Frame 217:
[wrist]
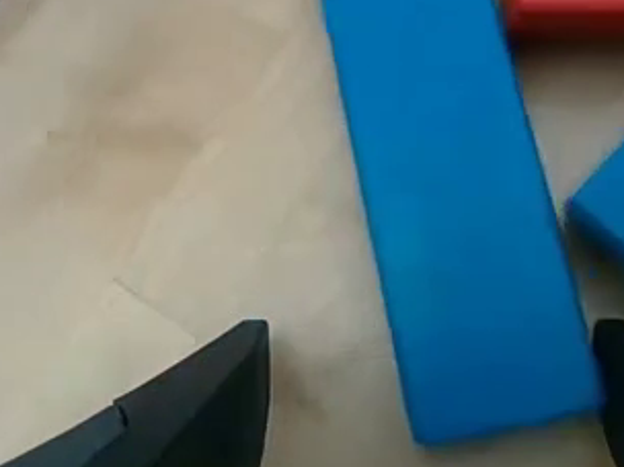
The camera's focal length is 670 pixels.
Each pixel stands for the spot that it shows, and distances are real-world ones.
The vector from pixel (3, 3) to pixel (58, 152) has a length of 3.6 cm.
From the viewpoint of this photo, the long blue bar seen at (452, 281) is 9.8 cm away.
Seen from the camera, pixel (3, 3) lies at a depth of 14.0 cm.
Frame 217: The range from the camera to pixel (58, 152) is 13.0 cm.
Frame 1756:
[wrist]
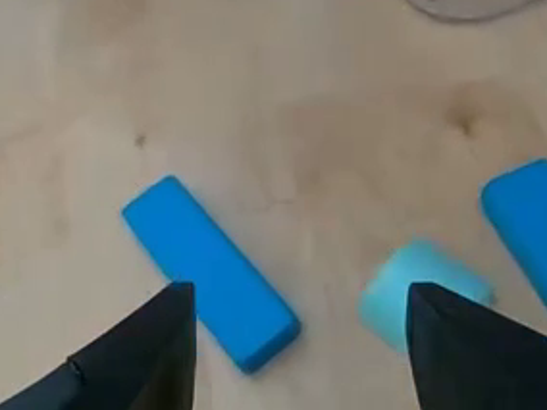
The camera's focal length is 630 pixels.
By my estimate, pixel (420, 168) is 23.7 cm from the camera.
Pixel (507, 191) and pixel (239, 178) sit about 9.7 cm from each other.
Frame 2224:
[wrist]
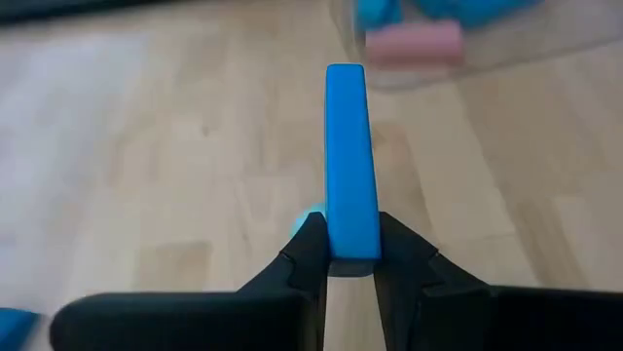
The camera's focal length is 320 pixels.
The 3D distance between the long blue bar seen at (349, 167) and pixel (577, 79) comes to 24.8 cm.
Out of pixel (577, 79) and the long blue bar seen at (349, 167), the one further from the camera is pixel (577, 79).
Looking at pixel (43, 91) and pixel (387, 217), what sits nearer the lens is pixel (387, 217).
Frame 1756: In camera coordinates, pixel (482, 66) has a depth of 25.7 cm.
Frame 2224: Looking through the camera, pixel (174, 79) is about 28.7 cm away.
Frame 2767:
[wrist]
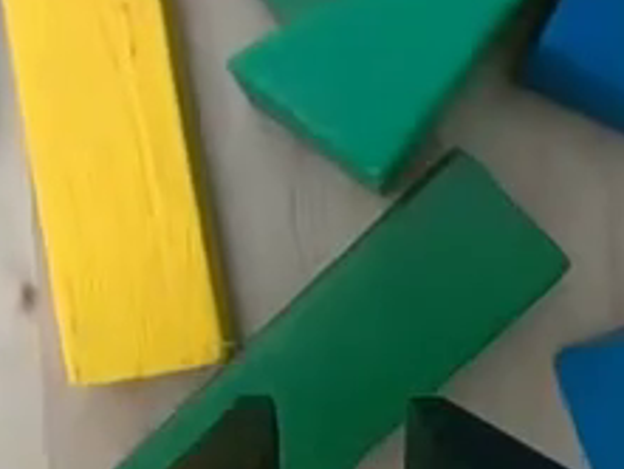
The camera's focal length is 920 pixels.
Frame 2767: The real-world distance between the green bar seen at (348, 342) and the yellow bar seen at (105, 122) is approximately 4.8 cm.
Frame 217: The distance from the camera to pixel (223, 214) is 12.3 cm.
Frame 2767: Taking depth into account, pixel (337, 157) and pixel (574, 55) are 3.5 cm apart.
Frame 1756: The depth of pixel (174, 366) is 8.2 cm.
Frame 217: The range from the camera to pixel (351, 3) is 11.3 cm.
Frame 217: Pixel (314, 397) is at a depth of 11.2 cm.
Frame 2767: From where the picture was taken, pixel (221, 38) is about 15.0 cm away.
